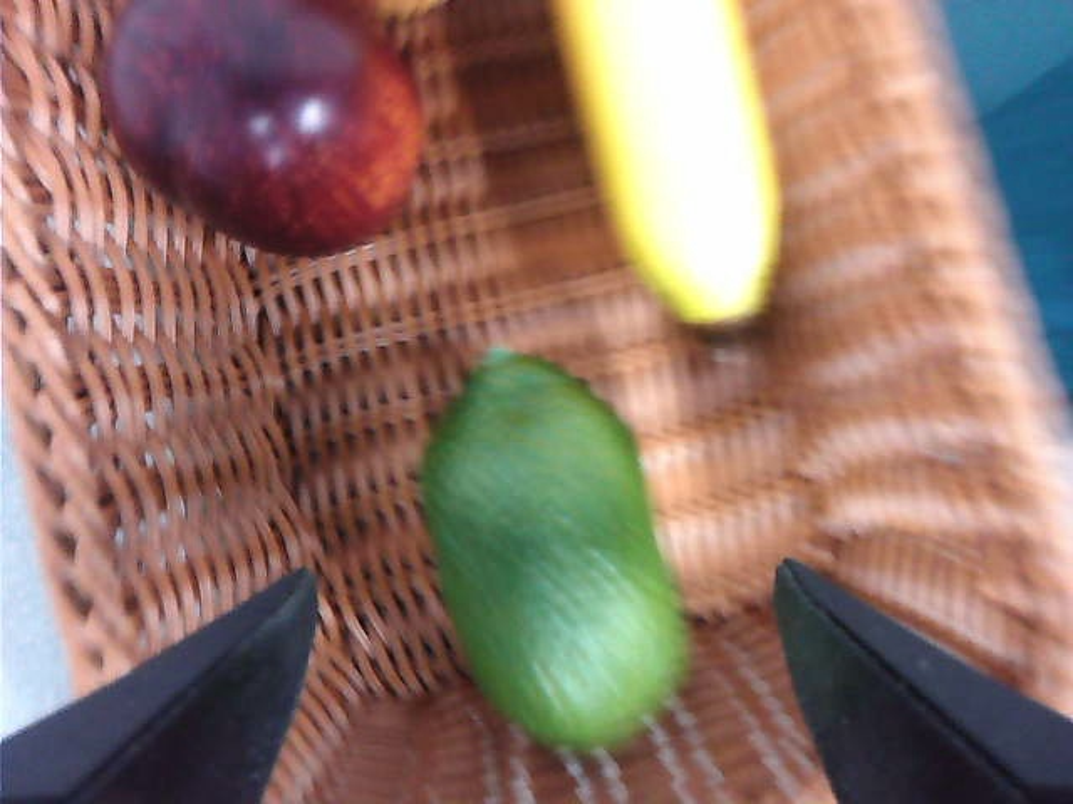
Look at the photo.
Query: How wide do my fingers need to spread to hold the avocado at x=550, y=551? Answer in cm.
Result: 4.7 cm
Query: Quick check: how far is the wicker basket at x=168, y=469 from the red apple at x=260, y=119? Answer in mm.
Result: 75 mm
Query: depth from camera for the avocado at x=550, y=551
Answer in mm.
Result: 147 mm
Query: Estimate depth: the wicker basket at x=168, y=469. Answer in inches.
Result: 6.4 in
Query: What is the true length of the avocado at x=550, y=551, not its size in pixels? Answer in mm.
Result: 86 mm
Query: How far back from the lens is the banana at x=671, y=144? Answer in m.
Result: 0.167 m
